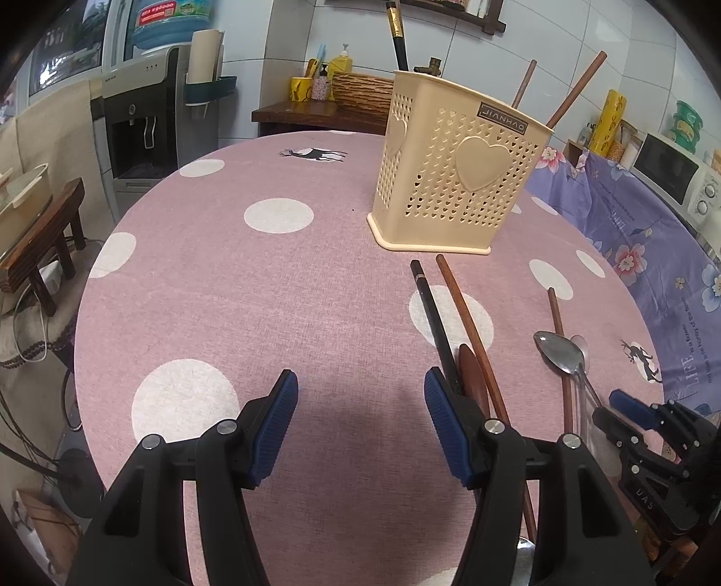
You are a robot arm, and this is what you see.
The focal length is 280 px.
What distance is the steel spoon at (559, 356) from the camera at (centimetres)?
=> 18.4 centimeters
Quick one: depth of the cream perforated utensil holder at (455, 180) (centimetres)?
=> 20.1 centimeters
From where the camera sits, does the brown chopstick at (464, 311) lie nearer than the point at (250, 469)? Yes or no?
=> no
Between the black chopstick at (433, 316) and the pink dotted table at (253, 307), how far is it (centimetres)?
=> 12.7 centimeters
